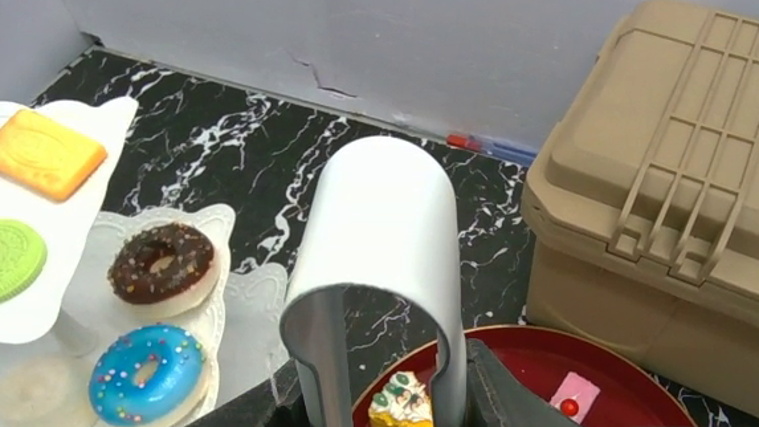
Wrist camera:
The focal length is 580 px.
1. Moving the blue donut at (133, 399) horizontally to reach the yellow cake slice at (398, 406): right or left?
right
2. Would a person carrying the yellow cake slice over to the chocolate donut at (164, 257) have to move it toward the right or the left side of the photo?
left
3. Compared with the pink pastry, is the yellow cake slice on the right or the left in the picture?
left
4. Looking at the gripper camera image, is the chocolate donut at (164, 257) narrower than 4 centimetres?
No.
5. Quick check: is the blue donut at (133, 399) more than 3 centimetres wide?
Yes.
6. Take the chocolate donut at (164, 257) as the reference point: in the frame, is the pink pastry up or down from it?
down
